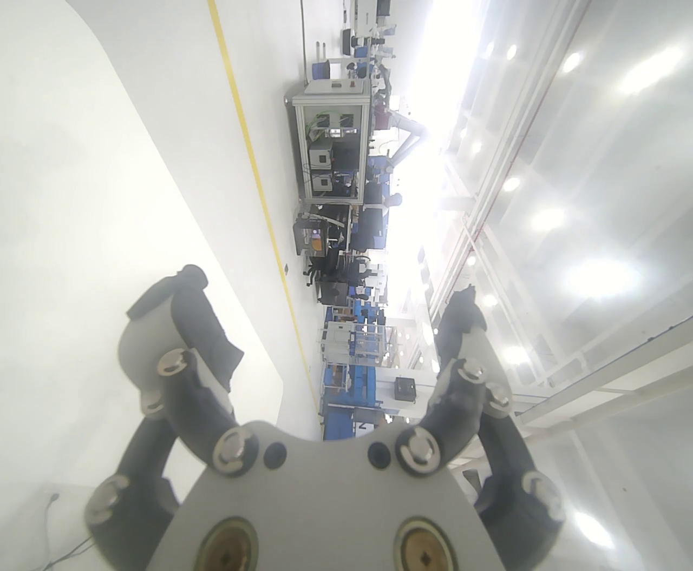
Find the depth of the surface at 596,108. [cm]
339.8 cm.
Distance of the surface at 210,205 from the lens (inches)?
57.5 in.
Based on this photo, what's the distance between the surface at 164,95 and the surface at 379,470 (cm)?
157.7 cm.
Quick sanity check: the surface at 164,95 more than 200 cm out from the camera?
No.
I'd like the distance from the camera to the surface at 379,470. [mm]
62 mm.
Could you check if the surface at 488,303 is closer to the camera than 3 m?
No.
